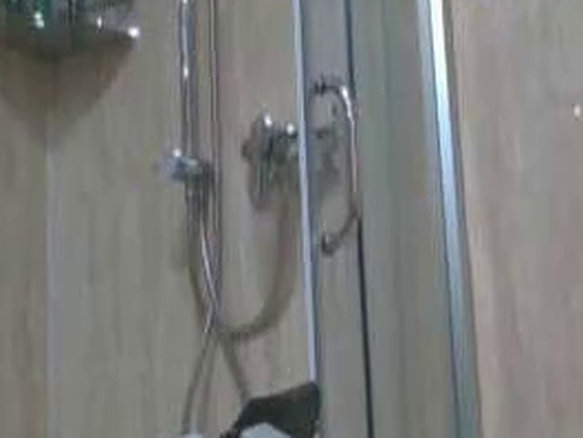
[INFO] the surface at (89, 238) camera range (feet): 5.1
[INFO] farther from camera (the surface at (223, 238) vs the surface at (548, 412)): surface at (223, 238)
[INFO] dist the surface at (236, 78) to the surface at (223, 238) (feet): 0.8
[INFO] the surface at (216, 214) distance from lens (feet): 4.7
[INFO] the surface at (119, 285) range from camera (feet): 4.9
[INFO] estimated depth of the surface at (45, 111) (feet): 5.3
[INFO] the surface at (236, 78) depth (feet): 4.7
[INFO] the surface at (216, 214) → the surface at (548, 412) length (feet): 2.2
